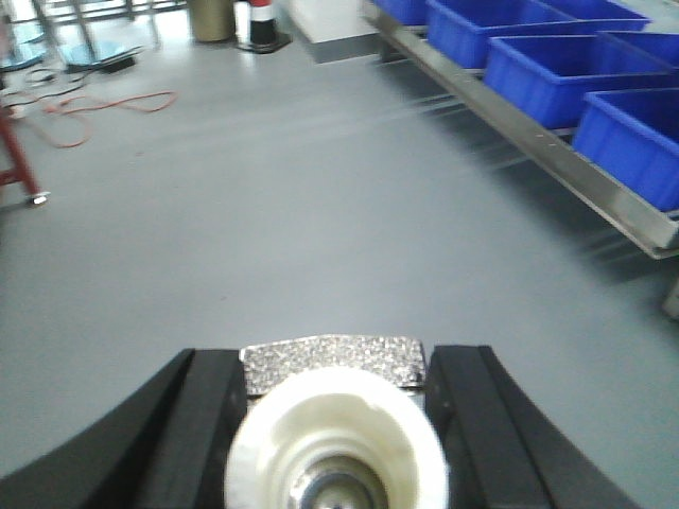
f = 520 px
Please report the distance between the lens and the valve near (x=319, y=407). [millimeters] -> Close to 110 millimeters.
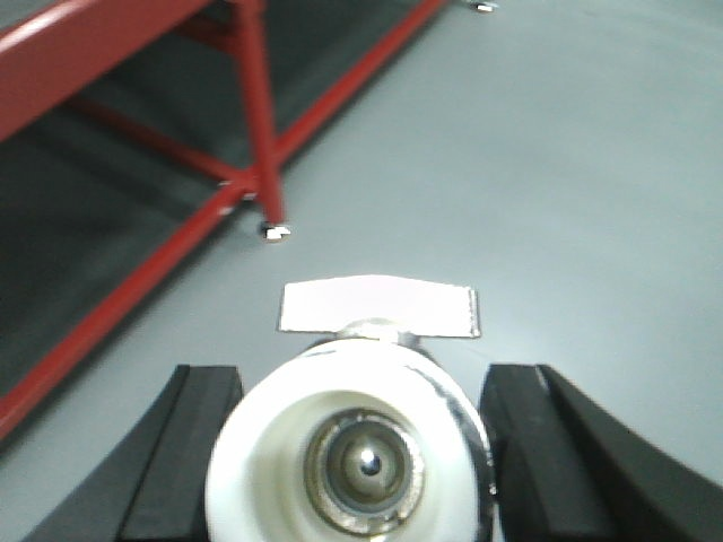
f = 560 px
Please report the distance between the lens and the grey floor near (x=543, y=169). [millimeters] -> Close to 1657 millimeters.
